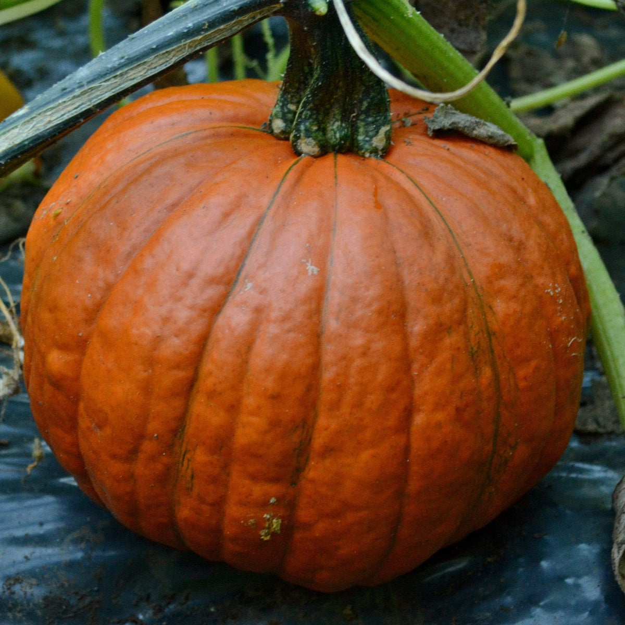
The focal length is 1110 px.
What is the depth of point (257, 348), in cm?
44.4
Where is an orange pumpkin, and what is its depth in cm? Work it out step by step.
Location: (302, 334)
Edges: (26, 286), (577, 387)
Size in the image = √((577 − 26)² + (387 − 286)²) = 560 px
Physical size ≈ 23.3 cm
Depth = focal length × physical size / size in the image = 1110 × 23.3 / 560 = 46.2 cm
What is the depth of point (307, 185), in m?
0.467
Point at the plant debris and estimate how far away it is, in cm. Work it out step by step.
Location: (467, 127)
Edges: (425, 117), (515, 142)
Size in the image = √((515 − 425)² + (142 − 117)²) = 93 px
Physical size ≈ 4.2 cm
Depth = focal length × physical size / size in the image = 1110 × 4.2 / 93 = 50.1 cm
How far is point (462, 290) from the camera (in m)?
0.458
